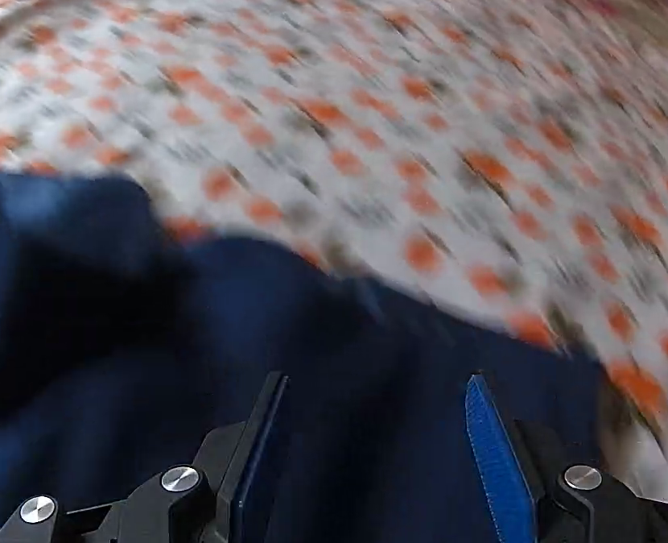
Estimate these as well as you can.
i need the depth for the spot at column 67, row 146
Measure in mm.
Roughly 332 mm
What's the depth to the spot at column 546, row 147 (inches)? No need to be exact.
Roughly 16 in
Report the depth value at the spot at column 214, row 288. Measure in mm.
Roughly 237 mm
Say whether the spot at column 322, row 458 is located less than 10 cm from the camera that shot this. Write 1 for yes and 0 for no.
0
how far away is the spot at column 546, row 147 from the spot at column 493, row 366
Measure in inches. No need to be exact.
Roughly 10 in
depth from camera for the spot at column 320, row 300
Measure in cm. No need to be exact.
Roughly 24 cm
